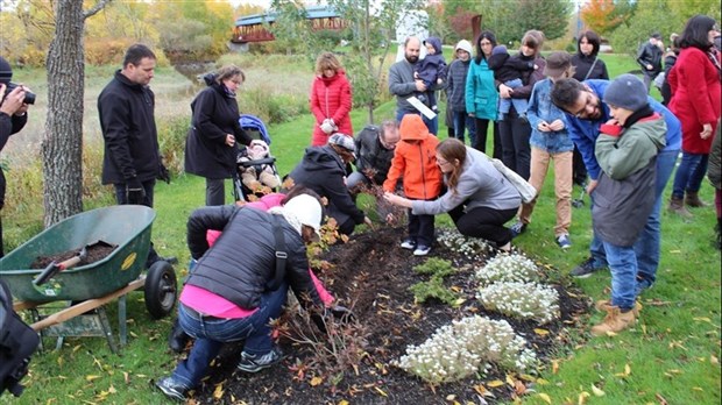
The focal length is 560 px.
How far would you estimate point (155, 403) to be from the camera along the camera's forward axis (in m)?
3.58

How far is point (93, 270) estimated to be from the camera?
3.80 m

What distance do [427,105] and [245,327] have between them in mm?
5501

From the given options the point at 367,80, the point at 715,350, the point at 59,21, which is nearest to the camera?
the point at 715,350

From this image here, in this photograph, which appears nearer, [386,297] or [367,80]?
[386,297]

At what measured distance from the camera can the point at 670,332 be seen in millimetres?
3811

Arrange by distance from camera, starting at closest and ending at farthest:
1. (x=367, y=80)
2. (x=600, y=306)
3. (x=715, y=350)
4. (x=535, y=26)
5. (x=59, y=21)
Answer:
(x=715, y=350), (x=600, y=306), (x=59, y=21), (x=367, y=80), (x=535, y=26)

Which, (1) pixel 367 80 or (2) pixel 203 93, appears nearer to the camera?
(2) pixel 203 93

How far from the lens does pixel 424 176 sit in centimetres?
532

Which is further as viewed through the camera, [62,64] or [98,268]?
[62,64]

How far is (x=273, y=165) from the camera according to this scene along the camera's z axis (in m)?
6.38

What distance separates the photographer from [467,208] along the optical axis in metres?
5.27

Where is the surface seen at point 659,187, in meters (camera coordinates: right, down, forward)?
(2.19, -0.11, 4.12)

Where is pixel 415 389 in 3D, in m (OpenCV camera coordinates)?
(0.33, 1.14, 3.44)

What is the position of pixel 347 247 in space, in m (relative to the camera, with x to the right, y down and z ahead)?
(-0.13, 0.45, 5.66)

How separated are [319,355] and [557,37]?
3699 centimetres

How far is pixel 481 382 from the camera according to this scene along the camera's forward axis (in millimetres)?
3479

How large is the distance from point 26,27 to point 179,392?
19.7ft

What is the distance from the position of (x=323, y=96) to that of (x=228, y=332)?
471 cm

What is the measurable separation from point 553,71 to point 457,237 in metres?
1.80

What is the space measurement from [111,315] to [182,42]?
4979 cm

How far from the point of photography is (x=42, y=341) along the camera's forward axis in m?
4.33

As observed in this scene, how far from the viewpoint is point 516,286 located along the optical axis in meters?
4.33
